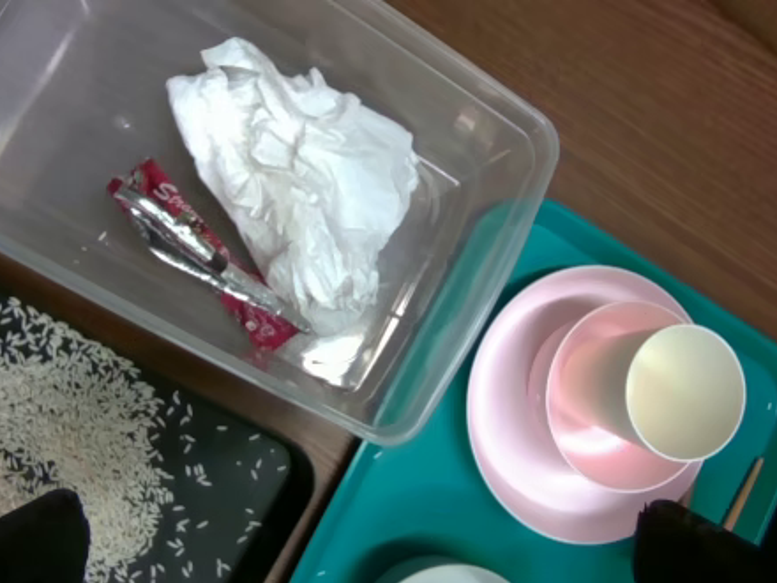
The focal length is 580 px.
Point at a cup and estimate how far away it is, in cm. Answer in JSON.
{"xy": [654, 386], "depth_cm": 32.6}
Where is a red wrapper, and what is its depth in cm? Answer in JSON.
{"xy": [269, 329], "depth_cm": 34.3}
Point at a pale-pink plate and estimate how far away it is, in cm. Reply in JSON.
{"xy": [580, 513], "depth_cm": 39.5}
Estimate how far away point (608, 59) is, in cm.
41.3
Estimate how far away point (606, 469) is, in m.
0.37
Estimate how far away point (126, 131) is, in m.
0.34
